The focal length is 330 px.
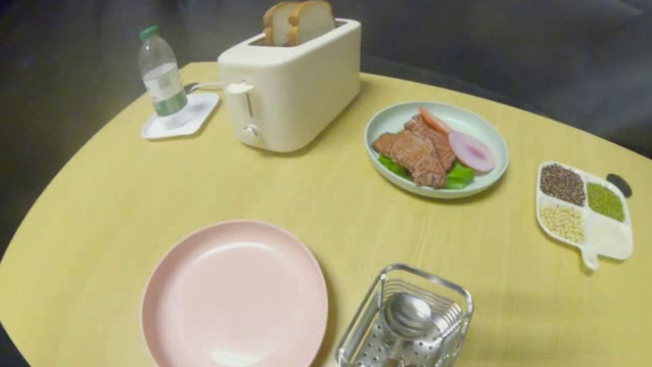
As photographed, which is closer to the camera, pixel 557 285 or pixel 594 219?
pixel 557 285

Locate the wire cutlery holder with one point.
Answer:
(449, 308)

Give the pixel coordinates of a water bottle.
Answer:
(161, 77)

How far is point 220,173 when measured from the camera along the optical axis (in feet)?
1.553

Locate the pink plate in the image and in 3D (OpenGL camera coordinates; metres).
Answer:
[234,311], at (-0.102, -0.142, -0.315)

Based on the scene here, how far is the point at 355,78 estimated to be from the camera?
535 mm

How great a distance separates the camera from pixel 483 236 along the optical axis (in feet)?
1.146

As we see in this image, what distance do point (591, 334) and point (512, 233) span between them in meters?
0.169

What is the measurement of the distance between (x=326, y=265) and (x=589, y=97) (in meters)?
0.607

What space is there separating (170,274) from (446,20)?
2.184ft

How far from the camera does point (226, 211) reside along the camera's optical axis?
1.381 feet

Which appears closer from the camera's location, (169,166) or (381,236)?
(381,236)

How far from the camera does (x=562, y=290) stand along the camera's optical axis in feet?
0.923

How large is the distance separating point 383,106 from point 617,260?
0.450 metres

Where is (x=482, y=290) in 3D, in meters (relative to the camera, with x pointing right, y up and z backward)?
(0.160, -0.126, -0.301)

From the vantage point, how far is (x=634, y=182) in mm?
385

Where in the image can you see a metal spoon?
[409, 313]

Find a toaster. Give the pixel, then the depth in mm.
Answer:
(288, 84), 390 mm

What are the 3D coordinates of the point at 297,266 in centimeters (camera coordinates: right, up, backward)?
(-3.1, -9.5, -33.7)

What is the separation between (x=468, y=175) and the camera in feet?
1.267

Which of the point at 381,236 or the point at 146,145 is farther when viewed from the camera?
the point at 146,145

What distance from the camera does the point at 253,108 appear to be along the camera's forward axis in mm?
422
